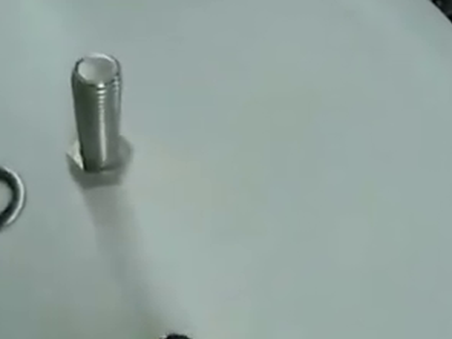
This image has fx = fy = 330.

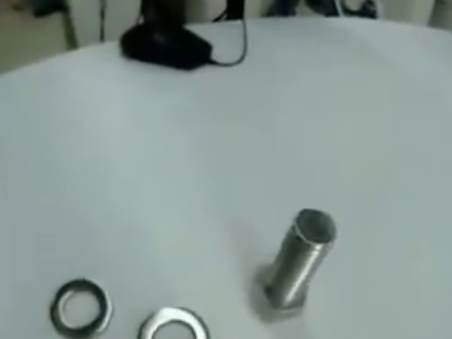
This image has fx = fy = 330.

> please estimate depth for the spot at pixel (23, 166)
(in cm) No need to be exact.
about 22 cm
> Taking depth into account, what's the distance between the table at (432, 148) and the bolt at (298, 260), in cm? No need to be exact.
about 25 cm
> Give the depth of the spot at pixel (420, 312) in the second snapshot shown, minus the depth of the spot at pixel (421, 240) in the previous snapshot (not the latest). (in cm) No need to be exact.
-5 cm
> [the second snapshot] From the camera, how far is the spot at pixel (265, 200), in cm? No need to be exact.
about 22 cm
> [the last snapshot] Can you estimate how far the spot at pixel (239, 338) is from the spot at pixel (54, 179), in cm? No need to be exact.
about 17 cm
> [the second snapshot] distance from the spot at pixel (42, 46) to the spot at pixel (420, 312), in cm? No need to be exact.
about 290 cm
